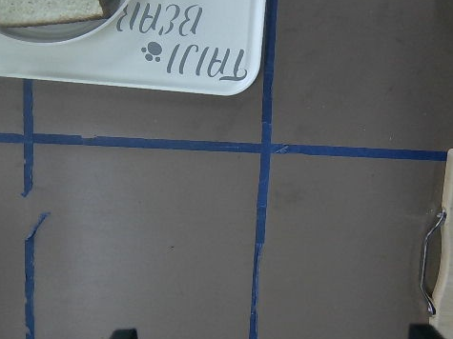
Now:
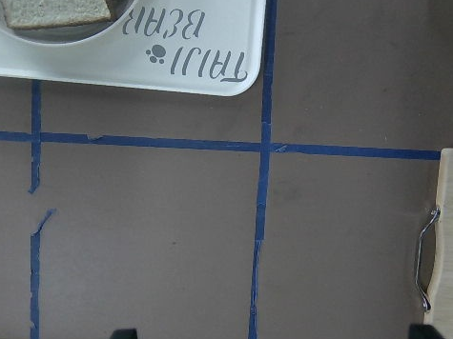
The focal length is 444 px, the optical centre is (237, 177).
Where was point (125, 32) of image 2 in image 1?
[119, 29]
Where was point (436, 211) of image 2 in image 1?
[442, 214]
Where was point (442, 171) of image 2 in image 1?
[448, 173]
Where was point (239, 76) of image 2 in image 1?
[239, 74]
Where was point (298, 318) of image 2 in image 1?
[299, 323]
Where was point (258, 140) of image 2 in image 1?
[259, 141]
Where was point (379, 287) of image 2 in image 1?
[382, 291]
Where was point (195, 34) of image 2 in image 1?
[193, 31]
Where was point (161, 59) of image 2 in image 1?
[157, 57]
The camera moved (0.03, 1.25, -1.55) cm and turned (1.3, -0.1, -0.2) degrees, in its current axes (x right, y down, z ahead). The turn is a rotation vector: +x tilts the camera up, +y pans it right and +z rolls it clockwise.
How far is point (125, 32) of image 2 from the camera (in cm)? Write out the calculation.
Same point in image 1: (119, 29)
Lens distortion: small
Corrected for the turn = (119, 29) rotated by (-1.3, 0.1, 0.2) degrees = (121, 40)
Disparity in y = 40 - 32 = 8 px, too small to triangulate
Depth ~ 45.9 cm
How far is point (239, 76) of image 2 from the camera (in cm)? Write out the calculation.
Same point in image 1: (239, 74)
Lens distortion: small
Corrected for the turn = (239, 74) rotated by (-1.3, 0.1, 0.2) degrees = (240, 85)
Disparity in y = 85 - 76 = 9 px, too small to triangulate
Depth ~ 46.2 cm
